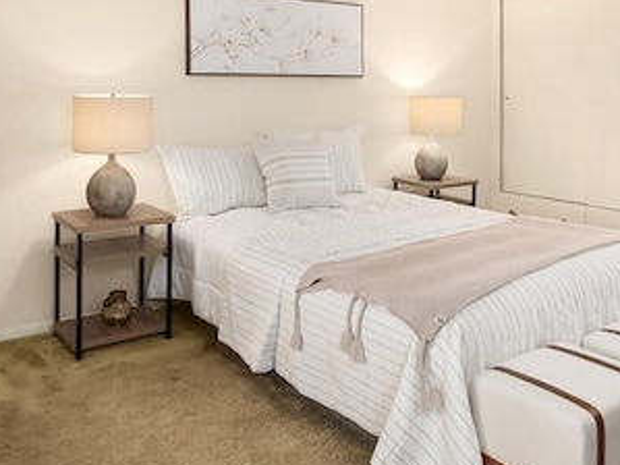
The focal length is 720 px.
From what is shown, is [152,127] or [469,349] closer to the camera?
[469,349]

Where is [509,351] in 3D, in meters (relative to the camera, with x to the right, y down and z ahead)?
(0.69, 0.41, 2.46)

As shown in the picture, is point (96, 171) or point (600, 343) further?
point (96, 171)

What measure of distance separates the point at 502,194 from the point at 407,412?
3830 mm

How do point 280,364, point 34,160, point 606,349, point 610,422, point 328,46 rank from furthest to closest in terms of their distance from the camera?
point 328,46 > point 34,160 > point 280,364 > point 606,349 > point 610,422

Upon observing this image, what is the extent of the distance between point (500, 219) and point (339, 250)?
1.20 m

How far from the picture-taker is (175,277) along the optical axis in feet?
13.2

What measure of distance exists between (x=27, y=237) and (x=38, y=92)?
77 cm

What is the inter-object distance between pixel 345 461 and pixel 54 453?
1051 mm

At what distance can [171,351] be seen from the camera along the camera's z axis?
365 cm

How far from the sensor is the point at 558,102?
535 centimetres

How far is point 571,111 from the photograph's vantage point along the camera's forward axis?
17.3 feet

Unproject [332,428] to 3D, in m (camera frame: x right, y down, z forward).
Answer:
(0.09, 0.76, 2.80)

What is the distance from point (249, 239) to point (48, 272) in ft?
4.07

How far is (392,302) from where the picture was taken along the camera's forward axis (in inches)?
98.4

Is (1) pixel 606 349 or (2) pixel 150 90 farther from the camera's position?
(2) pixel 150 90

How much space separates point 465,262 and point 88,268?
2213mm

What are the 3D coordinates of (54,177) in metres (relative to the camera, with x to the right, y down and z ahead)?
(-1.37, -0.30, 3.91)

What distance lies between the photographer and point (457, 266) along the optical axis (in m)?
2.80

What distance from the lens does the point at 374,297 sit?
257 centimetres

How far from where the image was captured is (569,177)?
5353 mm

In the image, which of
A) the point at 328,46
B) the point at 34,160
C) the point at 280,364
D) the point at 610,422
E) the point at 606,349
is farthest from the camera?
the point at 328,46

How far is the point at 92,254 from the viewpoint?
3.66 metres
